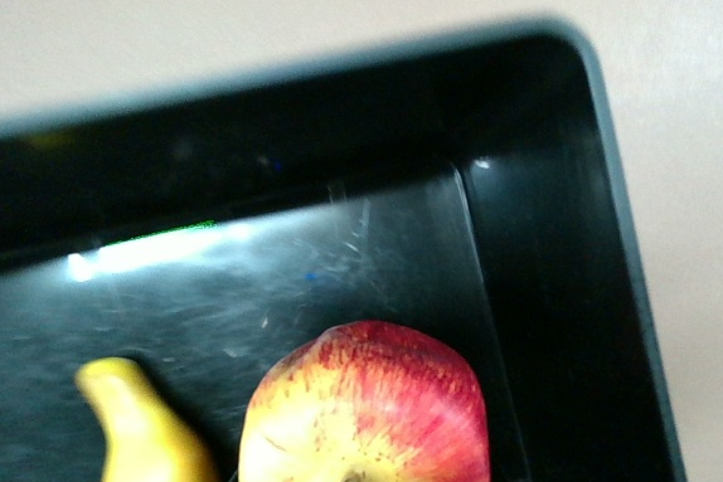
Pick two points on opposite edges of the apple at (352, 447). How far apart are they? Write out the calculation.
True size ≈ 6.0 cm
Edge pixels: (239, 447), (489, 447)
Size in the image = 489 − 239 = 250 px
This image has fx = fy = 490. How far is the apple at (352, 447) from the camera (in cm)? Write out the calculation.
Depth = focal length × true size ÷ size in the image = 490 × 6.0 ÷ 250 = 11.8 cm
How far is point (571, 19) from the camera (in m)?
0.219
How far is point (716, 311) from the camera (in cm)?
23.8
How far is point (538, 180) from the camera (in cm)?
15.2
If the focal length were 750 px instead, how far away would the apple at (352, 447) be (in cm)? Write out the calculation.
Depth = focal length × true size ÷ size in the image = 750 × 6.0 ÷ 250 = 18.0 cm
